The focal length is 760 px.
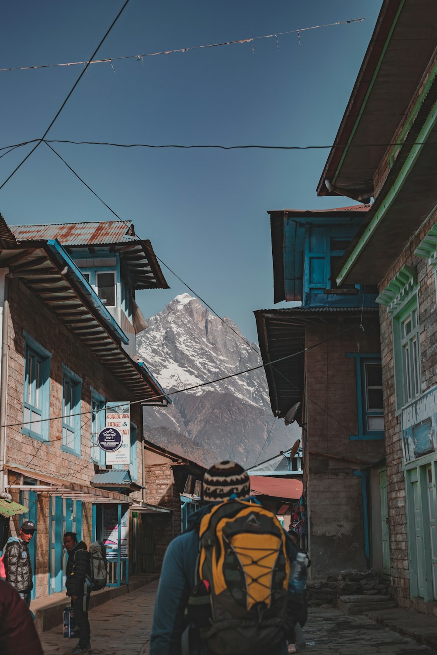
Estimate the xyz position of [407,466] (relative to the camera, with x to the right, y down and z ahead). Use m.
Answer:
(3.14, 2.30, 12.62)

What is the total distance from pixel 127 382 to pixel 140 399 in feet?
9.71

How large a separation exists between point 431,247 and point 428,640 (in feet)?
17.5

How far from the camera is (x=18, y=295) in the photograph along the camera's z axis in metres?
13.4

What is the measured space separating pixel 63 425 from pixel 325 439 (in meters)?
6.19

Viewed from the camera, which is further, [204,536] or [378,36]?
[378,36]

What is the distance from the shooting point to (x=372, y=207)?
11805 mm

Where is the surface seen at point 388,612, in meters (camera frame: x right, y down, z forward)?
(2.77, 4.65, 12.42)

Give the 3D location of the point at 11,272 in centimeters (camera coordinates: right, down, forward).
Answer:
(-351, -94, 1293)

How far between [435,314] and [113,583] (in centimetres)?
1230

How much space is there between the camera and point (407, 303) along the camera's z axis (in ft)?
41.7

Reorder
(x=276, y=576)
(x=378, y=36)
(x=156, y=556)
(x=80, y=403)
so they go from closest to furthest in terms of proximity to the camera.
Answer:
(x=276, y=576) < (x=378, y=36) < (x=80, y=403) < (x=156, y=556)

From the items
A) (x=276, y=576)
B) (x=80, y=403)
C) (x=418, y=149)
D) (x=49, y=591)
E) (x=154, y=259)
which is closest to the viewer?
(x=276, y=576)

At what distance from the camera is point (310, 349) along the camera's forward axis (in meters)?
18.7

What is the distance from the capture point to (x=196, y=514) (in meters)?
3.13

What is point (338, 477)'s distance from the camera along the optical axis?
18.0m

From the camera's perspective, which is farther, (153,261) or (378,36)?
(153,261)

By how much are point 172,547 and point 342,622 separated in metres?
10.3

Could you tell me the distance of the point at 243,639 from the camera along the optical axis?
8.98 feet

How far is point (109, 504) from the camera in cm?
2080

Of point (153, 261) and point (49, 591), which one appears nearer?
point (49, 591)

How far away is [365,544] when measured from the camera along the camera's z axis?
17.6 m

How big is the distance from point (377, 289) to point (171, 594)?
53.4 ft
